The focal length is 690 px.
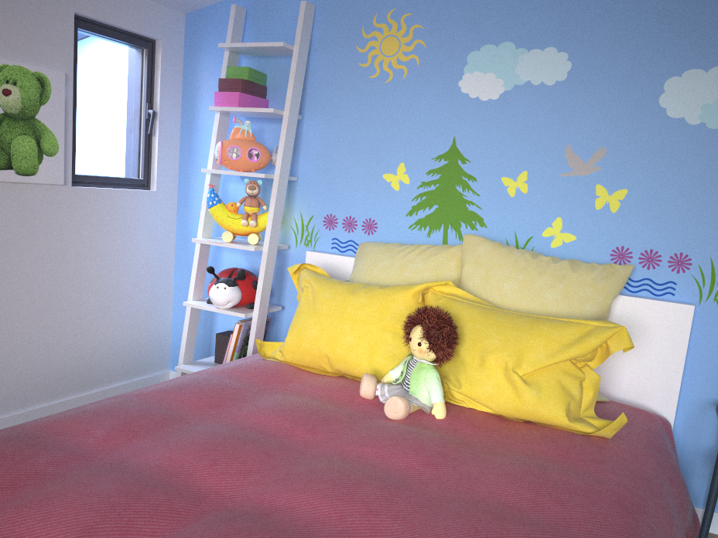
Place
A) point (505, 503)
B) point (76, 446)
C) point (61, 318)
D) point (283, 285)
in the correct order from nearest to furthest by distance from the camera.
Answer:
point (505, 503)
point (76, 446)
point (61, 318)
point (283, 285)

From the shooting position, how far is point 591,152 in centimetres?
255

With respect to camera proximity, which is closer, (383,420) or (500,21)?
(383,420)

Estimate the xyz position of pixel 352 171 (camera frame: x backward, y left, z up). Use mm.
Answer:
(-2990, 29, 421)

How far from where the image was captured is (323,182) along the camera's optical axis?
3.06 m

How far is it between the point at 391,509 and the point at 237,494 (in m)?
0.32

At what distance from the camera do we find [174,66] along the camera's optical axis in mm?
3315

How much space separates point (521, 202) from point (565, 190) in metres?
0.17

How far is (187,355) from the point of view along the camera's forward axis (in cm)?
310

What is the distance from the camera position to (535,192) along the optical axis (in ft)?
8.68

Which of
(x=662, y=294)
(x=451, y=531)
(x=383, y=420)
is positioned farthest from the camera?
(x=662, y=294)

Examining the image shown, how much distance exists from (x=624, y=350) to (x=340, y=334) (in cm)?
88

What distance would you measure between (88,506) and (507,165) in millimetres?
1987

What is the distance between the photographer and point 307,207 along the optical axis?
3.10 meters

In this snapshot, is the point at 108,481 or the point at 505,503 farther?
the point at 505,503

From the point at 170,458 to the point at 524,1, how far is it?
2.08 meters

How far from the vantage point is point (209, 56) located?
3.29 metres

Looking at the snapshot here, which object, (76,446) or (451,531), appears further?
(76,446)

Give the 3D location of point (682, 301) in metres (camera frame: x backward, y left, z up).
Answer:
(-2.44, -1.14, -0.12)

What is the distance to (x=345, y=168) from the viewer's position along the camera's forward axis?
3.01m

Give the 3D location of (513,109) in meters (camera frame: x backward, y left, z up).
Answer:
(-2.66, -0.59, 0.61)

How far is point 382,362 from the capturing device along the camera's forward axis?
2212 mm

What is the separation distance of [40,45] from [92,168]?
55cm
